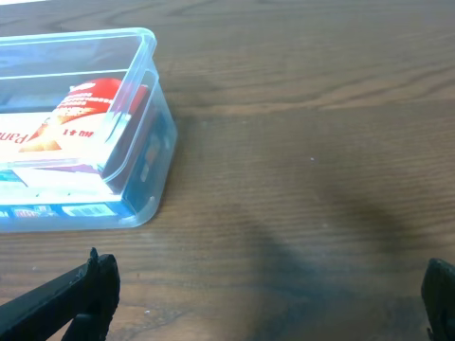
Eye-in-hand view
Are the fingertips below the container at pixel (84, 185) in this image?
Yes.
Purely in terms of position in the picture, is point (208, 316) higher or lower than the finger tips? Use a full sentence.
In the picture, point (208, 316) appears lower than the finger tips.
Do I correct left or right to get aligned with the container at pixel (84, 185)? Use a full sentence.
The container is positioned to the gripper's left.
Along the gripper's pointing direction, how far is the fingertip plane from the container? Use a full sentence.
Counting only the direction the gripper points, the container is ahead of the jaw tips by 5 inches.
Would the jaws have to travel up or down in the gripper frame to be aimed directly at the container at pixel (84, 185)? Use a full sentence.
To aim directly at the container at pixel (84, 185), the end effector must shift, in its own frame, down.
